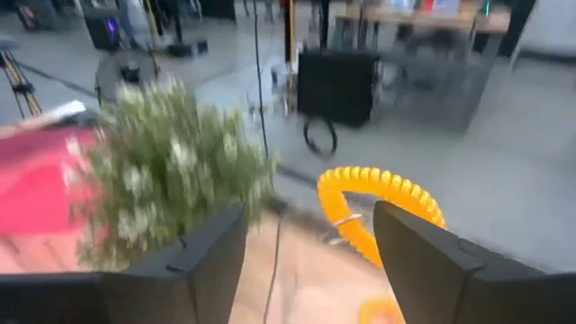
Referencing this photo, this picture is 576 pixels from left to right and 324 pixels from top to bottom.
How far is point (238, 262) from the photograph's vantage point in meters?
0.093

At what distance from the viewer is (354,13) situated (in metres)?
2.299

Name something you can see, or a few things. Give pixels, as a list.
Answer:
- orange-yellow spring keychain (383, 185)

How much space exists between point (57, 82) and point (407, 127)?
3700 millimetres

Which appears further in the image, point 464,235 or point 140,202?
point 464,235

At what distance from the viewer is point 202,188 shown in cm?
22.0

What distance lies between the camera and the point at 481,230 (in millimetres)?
1532

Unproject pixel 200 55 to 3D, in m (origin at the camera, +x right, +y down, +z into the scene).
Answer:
(-1.218, -1.565, 4.182)

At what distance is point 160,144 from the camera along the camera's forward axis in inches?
8.45

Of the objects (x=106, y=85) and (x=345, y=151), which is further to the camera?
(x=106, y=85)

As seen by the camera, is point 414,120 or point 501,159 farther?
point 414,120

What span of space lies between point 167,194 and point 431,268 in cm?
19.0

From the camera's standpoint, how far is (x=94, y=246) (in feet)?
0.716

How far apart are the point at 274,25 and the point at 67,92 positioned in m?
3.291

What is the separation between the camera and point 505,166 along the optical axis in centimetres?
200.0

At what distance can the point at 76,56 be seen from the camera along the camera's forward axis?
4095 mm

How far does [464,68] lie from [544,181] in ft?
3.063

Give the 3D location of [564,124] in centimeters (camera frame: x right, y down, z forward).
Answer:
(242.4, -34.4, 250.8)
